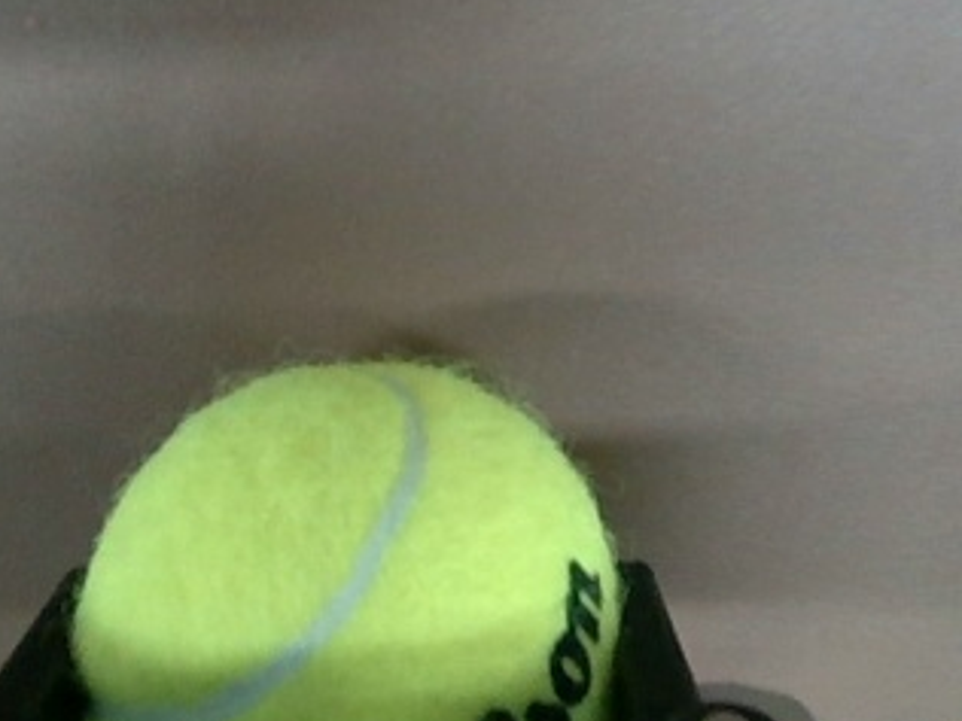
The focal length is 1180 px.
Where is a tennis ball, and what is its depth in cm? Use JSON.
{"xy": [345, 622], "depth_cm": 11.3}
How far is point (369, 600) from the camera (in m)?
0.114
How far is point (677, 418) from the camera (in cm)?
17.2
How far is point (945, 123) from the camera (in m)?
0.160
